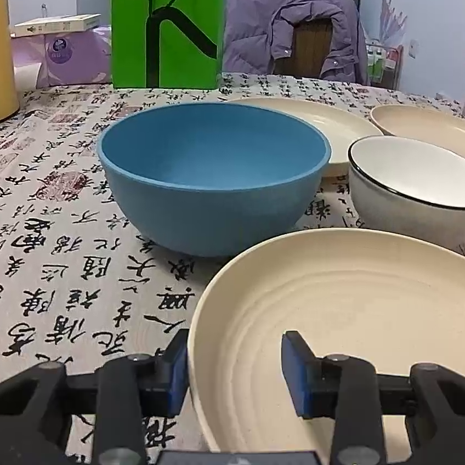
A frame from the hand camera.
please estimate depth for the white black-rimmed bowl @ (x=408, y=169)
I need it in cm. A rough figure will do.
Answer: 32 centimeters
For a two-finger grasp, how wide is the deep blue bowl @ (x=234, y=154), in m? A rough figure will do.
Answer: 0.12 meters
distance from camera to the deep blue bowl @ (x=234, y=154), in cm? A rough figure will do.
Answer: 32 centimeters
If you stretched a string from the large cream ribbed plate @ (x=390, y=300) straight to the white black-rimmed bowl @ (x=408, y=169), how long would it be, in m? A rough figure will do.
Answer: 0.15 meters
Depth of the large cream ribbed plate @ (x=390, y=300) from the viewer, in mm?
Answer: 210 millimeters
